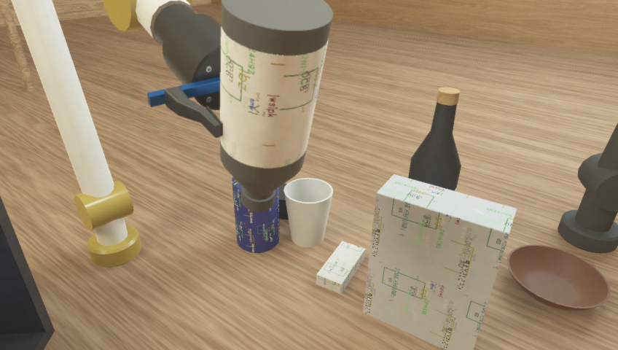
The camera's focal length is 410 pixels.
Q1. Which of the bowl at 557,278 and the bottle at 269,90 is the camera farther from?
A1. The bowl lies farther out.

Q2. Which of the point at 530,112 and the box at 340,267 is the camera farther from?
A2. The point at 530,112 lies farther out.

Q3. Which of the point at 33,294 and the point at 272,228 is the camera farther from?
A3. The point at 272,228 lies farther out.

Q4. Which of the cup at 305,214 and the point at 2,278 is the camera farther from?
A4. The cup at 305,214 lies farther out.

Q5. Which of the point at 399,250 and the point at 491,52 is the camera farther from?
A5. The point at 491,52 lies farther out.

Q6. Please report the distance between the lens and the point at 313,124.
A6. Close to 127.0 centimetres.

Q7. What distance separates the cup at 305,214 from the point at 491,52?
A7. Looks like 193.1 centimetres.

